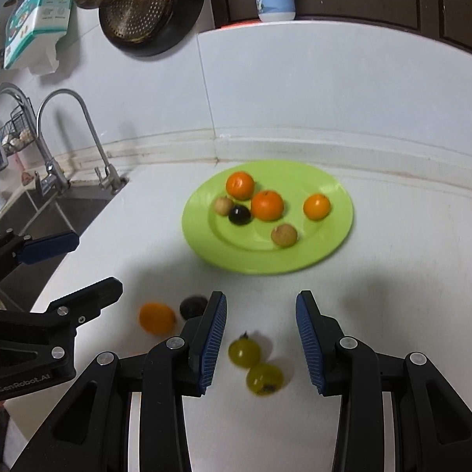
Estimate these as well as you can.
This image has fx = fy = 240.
What's the grasp width for the large orange at (x=267, y=204)?
Approximately 3.9 cm.
How far back from the lens is the yellow-green tomato at (x=265, y=379)?
Looks like 15.2 cm.
Can you measure the large orange at (x=267, y=204) to the plate at (x=245, y=248)?
roughly 5.7 cm
